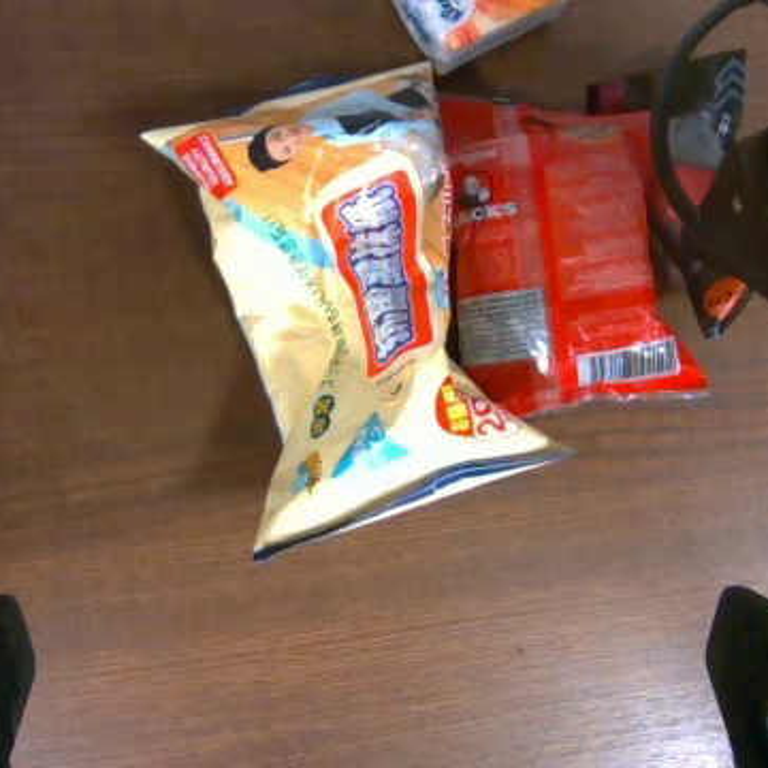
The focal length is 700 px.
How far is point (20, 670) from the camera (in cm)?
9.3
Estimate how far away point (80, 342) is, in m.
0.32
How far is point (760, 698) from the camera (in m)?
0.08
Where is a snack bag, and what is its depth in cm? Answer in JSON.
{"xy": [318, 169], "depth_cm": 28.5}
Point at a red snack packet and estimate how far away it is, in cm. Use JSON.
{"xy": [566, 338], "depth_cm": 30.0}
